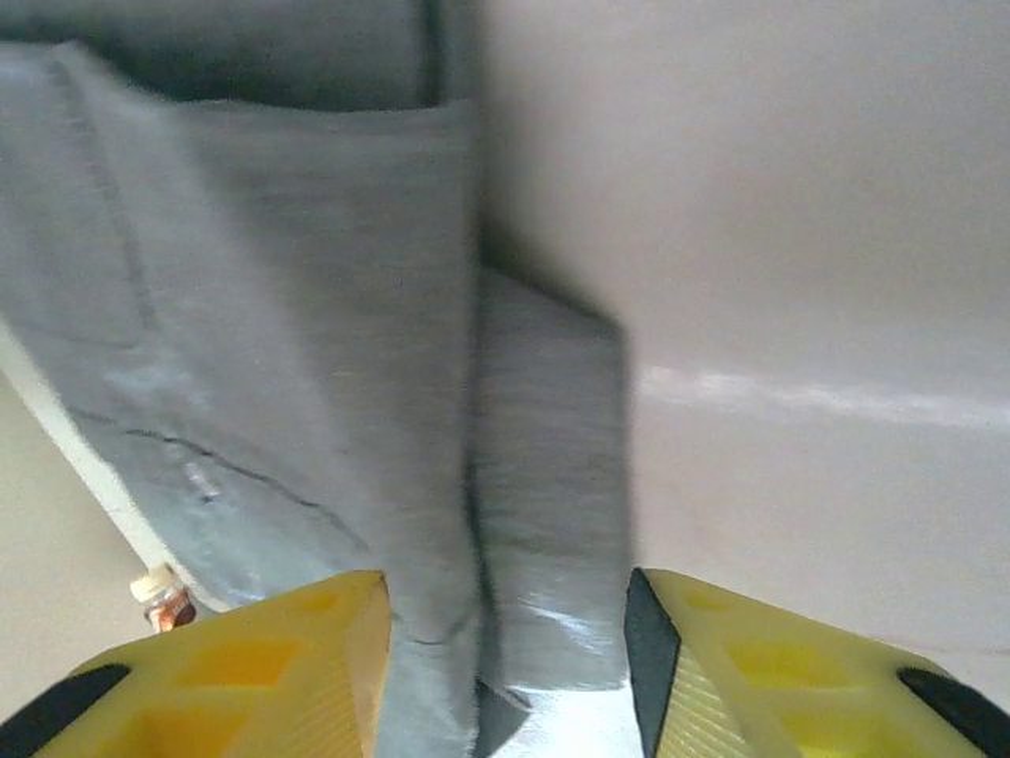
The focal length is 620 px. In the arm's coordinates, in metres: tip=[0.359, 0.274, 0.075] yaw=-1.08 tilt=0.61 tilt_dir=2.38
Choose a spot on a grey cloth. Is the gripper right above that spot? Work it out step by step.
Grey cloth: at (327, 236)
Where the gripper would land: (660, 400)
Offset right in the picture ≈ -0.052 m
Offset up in the picture ≈ 0.039 m
Picture right, in the arm's axes = (cos(yaw), sin(yaw)) = (cos(-1.08), sin(-1.08)) = (0.471, -0.882)
Picture up, in the arm's axes = (-sin(yaw), cos(yaw)) = (0.882, 0.471)
Move = offset right × picture right + offset up × picture up = -0.052 × (0.471, -0.882) + 0.039 × (0.882, 0.471) = (0.010, 0.064) m
New position = tip + move = (0.359, 0.274) + (0.010, 0.064) = (0.369, 0.338) m
Distance to move = √(0.010² + 0.064²) = 0.065 m
Lined up (within 0.02 m)? 0.065 ≥ 0.02, so no
